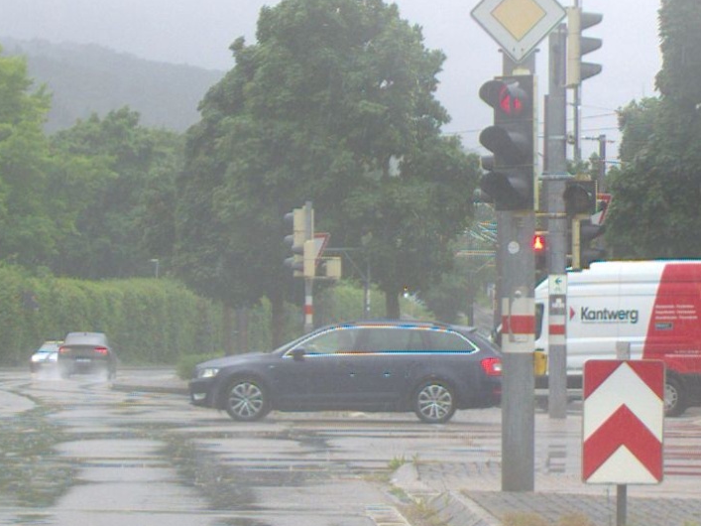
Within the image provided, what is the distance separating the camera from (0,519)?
23818mm

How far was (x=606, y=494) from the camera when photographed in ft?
68.1

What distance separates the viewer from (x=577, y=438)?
20.8 metres

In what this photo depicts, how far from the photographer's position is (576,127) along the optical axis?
68.4 feet

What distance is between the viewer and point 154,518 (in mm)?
24082

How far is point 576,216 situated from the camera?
20.8 m
